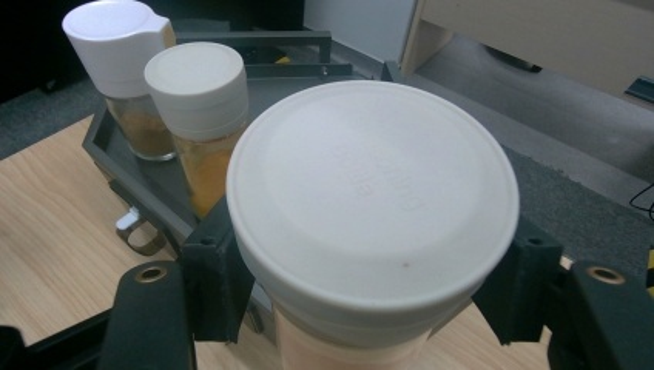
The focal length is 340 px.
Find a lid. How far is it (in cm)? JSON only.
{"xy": [116, 31], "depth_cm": 21.3}
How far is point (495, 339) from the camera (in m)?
0.332
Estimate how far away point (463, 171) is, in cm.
6.7
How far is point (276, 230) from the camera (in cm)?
5.9
